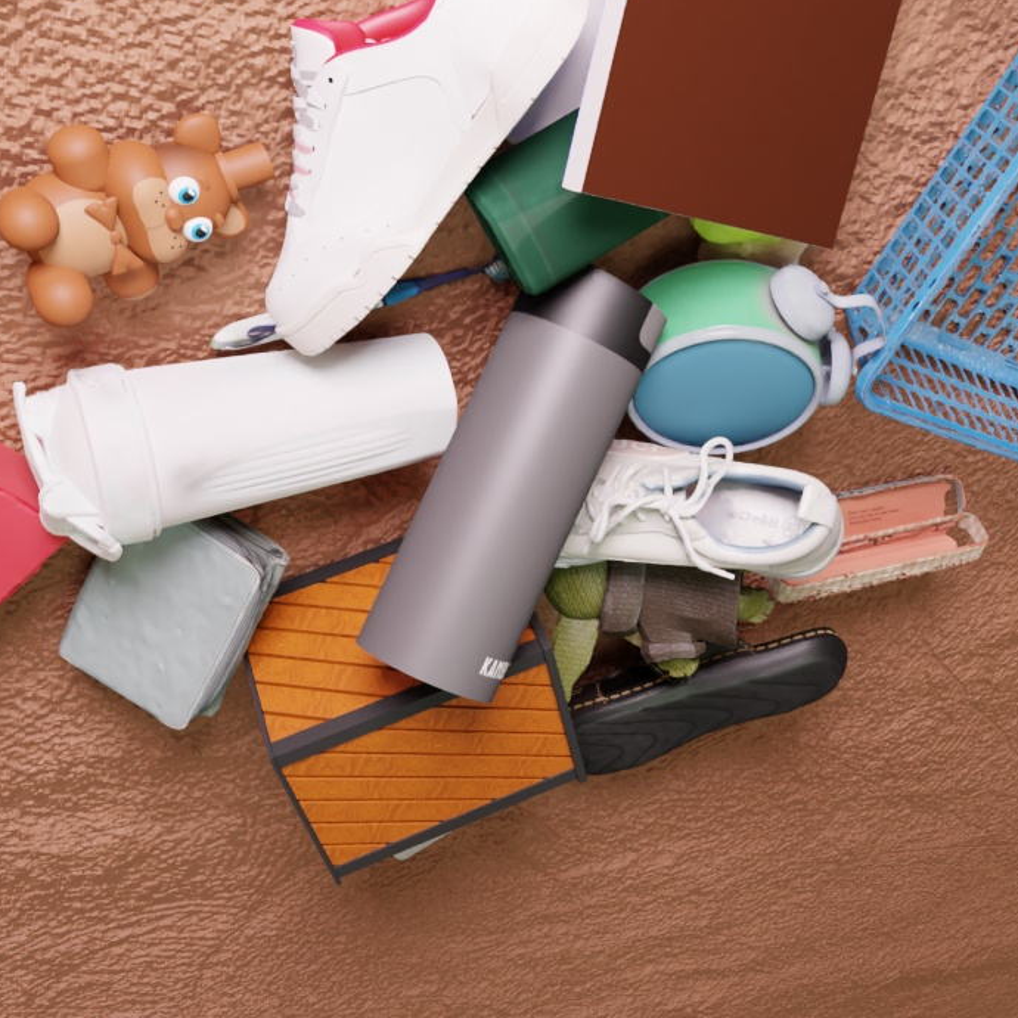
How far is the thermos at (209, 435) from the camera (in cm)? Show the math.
Opposite edges: (36, 480), (452, 376)
Physical size across the line of sight ≈ 23.3 cm
Apparent size = √((452 - 36)² + (480 - 376)²) = 429 px
Focal length ≈ 1350 px
Distance from the camera = focal length × physical size / apparent size = 1350 × 23.3 / 429 = 73.3 cm
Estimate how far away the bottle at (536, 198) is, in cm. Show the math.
Opposite edges: (526, 294), (660, 211)
Physical size across the line of sight ≈ 8.2 cm
Apparent size = √((660 - 526)² + (294 - 211)²) = 158 px
Distance from the camera = focal length × physical size / apparent size = 1350 × 8.2 / 158 = 70.1 cm
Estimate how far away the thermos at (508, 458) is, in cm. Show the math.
Opposite edges: (605, 270), (414, 679)
Physical size across the line of sight ≈ 25.1 cm
Apparent size = √((605 - 414)² + (679 - 270)²) = 451 px
Distance from the camera = focal length × physical size / apparent size = 1350 × 25.1 / 451 = 75.1 cm
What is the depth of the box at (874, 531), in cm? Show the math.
Opposite edges: (748, 579), (982, 524)
Physical size across the line of sight ≈ 18.1 cm
Apparent size = √((982 - 748)² + (579 - 524)²) = 240 px
Distance from the camera = focal length × physical size / apparent size = 1350 × 18.1 / 240 = 101.8 cm
